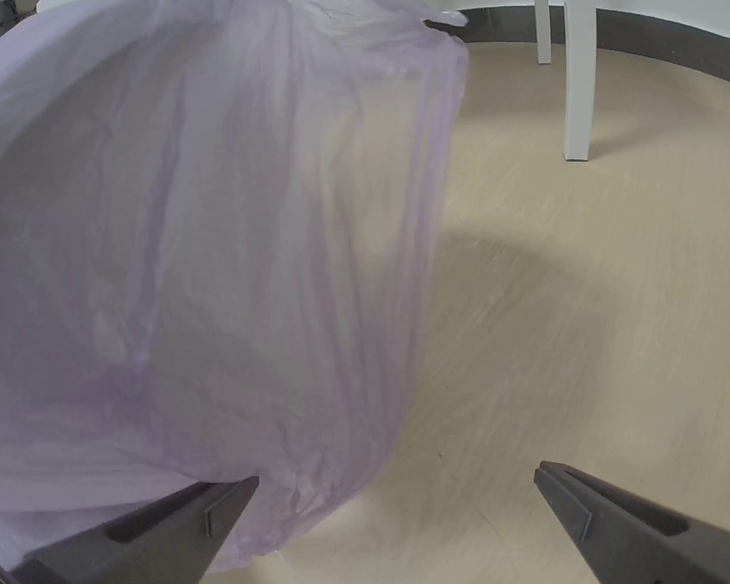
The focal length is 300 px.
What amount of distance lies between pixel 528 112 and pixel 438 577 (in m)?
0.546

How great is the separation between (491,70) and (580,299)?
0.556 meters

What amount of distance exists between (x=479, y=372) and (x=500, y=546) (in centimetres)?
12.0

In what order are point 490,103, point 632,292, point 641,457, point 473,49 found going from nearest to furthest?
1. point 641,457
2. point 632,292
3. point 490,103
4. point 473,49

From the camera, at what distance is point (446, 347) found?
0.754 ft

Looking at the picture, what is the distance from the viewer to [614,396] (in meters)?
0.156

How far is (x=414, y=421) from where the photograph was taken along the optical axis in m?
0.208

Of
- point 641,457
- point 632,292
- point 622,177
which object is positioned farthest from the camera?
point 622,177

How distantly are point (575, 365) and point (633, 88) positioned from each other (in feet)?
1.708

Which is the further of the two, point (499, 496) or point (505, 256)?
point (505, 256)

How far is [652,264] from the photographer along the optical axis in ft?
0.628

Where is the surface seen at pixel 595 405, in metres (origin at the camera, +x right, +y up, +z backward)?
(0.154, -0.074, -0.160)

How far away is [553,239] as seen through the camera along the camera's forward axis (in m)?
0.244

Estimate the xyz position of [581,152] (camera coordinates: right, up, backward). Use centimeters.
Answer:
(23.9, 16.4, -27.7)

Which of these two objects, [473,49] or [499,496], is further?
[473,49]

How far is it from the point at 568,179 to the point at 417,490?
0.333 meters

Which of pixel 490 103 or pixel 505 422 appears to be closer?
pixel 505 422

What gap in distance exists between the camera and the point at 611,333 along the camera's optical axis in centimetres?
18.0

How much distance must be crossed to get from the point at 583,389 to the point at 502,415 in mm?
60

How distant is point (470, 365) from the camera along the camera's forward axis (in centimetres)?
21.4

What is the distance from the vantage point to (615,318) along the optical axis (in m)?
0.184

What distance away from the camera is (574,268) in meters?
0.221

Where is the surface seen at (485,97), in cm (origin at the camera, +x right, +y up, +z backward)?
(19.5, 33.3, -44.3)
